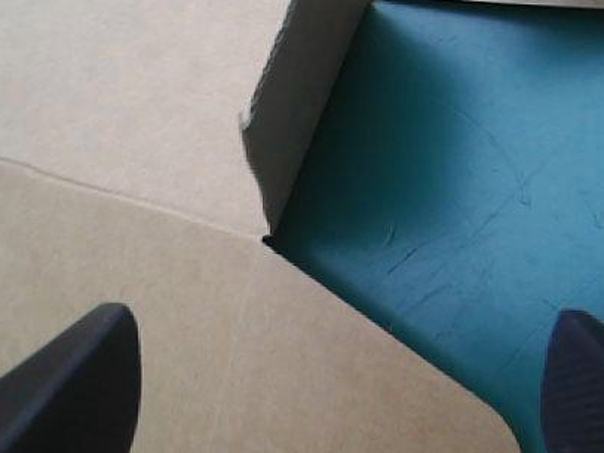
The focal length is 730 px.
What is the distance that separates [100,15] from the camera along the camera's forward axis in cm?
32.0

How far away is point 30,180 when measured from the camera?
0.322 meters

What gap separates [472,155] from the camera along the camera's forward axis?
239 mm

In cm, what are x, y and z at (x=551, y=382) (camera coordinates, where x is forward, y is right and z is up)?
(11.9, 4.0, -2.5)

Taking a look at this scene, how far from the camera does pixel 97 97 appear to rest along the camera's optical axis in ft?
1.028

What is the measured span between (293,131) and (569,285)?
0.315ft

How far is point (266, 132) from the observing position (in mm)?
200

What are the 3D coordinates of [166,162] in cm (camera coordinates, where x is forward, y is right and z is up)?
(29.2, -5.3, 2.5)

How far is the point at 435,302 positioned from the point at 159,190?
119mm

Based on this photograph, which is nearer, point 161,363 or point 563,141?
point 563,141

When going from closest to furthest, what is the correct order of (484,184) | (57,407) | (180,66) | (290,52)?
(57,407), (290,52), (484,184), (180,66)

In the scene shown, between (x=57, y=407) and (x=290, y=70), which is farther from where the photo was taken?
(x=290, y=70)

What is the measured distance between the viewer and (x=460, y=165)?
9.45 inches

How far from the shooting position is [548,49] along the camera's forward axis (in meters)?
0.233

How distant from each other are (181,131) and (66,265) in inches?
2.85

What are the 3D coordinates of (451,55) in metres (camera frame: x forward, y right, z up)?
(0.247, 0.052, 0.059)

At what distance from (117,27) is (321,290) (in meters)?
0.150

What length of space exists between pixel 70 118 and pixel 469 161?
0.176 metres

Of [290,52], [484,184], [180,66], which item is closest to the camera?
[290,52]

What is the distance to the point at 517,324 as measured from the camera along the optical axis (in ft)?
0.740

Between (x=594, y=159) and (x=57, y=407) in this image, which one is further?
(x=594, y=159)

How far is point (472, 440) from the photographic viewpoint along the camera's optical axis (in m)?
0.225

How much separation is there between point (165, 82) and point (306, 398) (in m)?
0.138
